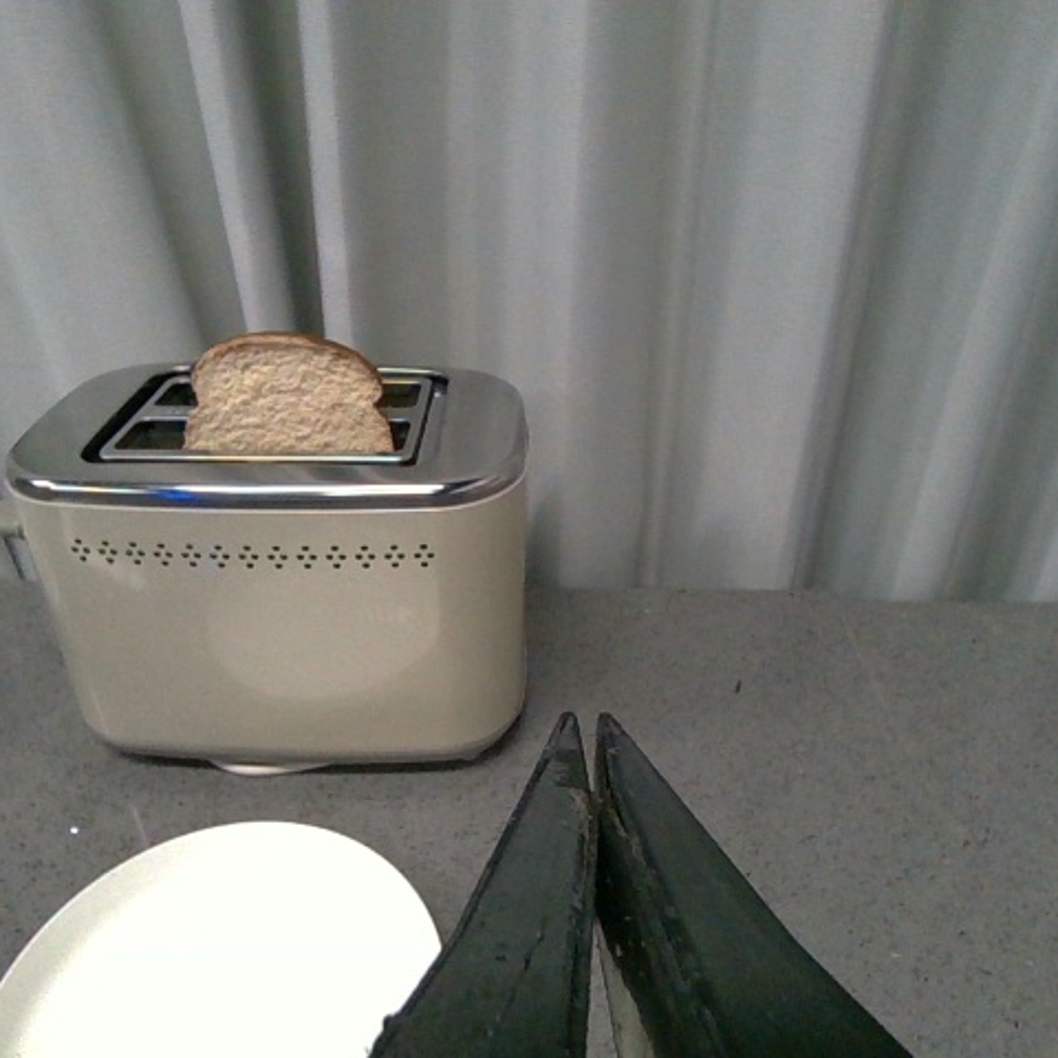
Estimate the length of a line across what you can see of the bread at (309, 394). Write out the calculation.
Actual size: about 9.2 cm
Edges: (195, 394), (382, 394)
Size in pixels = 382 - 195 = 187 px
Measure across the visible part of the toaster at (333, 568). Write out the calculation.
Actual size: about 23.7 cm
Edges: (35, 565), (522, 570)
Size in pixels = sqrt((522 - 35)^2 + (570 - 565)^2) = 487 px
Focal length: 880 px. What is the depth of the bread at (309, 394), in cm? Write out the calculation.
Depth = focal length * actual size / size in pixels = 880 * 9.2 / 187 = 43.3 cm
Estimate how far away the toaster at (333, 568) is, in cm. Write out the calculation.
Depth = focal length * actual size / size in pixels = 880 * 23.7 / 487 = 42.8 cm
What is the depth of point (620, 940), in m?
0.080
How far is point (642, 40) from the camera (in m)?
0.487
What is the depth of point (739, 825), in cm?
45.1
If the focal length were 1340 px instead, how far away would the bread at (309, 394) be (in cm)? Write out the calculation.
Depth = focal length * actual size / size in pixels = 1340 * 9.2 / 187 = 65.9 cm
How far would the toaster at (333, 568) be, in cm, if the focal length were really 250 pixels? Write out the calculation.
Depth = focal length * actual size / size in pixels = 250 * 23.7 / 487 = 12.2 cm
